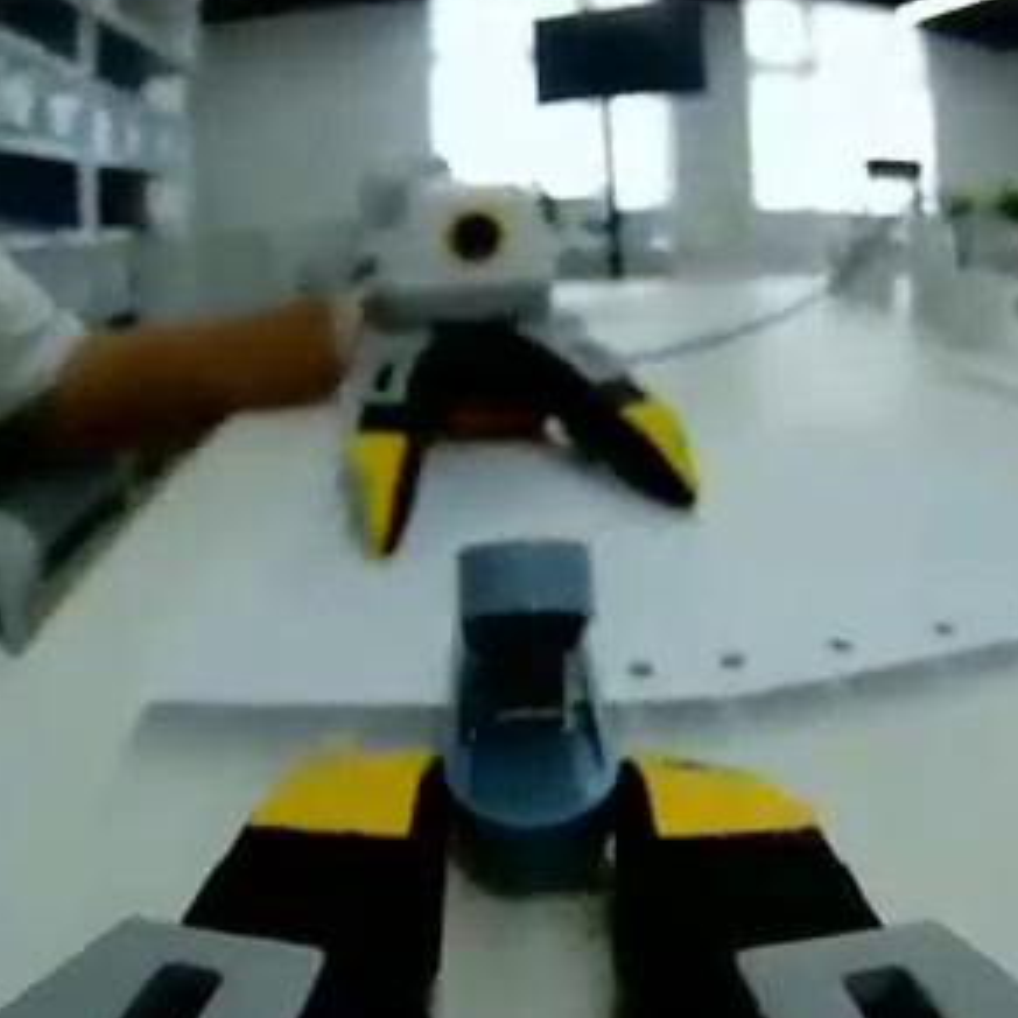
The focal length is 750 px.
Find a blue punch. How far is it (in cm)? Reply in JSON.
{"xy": [533, 760], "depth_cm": 10.8}
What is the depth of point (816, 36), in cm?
420.3
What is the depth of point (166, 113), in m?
3.045
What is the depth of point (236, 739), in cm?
14.8
